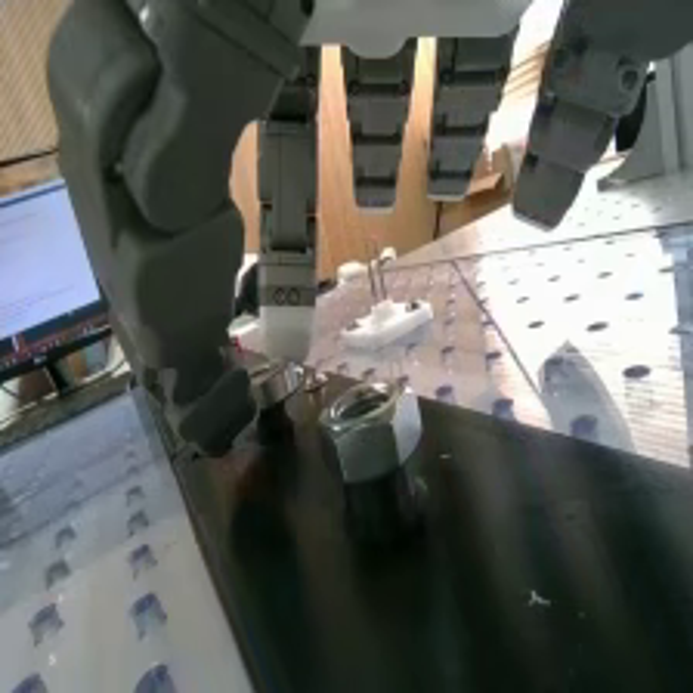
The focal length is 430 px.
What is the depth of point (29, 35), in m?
2.142
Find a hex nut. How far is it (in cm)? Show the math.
Pixel: (369, 431)
Opposite edges: (327, 440), (418, 420)
Size in pixels = √((418 − 327)² + (440 − 420)²) = 93 px
Physical size ≈ 1.8 cm
Depth = focal length × physical size / size in pixels = 430 × 1.8 / 93 = 8.3 cm
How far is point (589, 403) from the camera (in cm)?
10.6
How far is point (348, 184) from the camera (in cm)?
294.8
